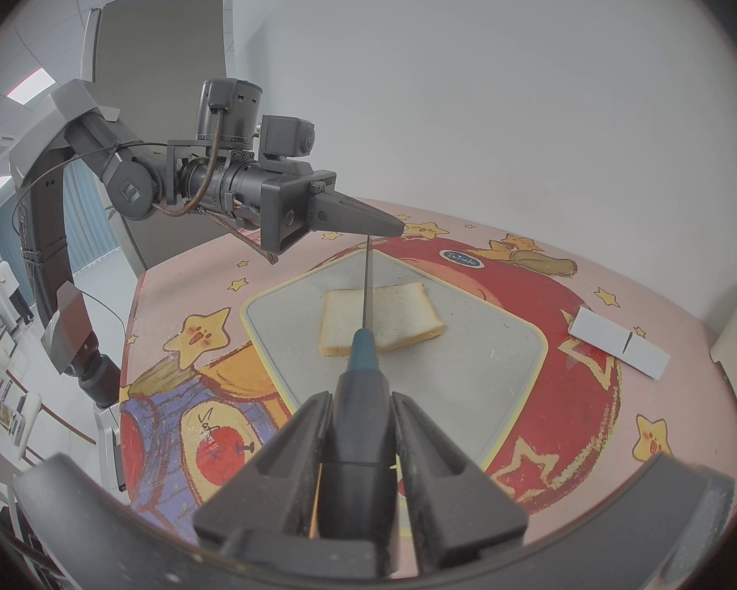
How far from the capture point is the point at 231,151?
0.438 ft

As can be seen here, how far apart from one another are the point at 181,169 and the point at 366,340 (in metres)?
0.215

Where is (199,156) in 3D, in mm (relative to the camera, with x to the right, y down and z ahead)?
(-152, -124, 141)

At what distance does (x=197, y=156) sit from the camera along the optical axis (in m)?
0.140

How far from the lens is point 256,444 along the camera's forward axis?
0.367ft

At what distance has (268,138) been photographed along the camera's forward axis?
12.3 centimetres

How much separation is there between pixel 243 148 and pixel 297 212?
0.086 m

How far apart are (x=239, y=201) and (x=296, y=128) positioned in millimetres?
70

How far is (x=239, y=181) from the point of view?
13.5cm

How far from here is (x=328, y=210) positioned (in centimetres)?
15.0

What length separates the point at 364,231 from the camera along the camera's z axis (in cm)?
15.5

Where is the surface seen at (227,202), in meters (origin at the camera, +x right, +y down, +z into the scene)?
(-0.108, -0.070, 0.139)

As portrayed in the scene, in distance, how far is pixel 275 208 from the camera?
0.387 feet

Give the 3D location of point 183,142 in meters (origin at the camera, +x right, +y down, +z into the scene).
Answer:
(-0.152, -0.124, 0.117)

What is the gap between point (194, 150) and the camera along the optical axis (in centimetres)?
13.4
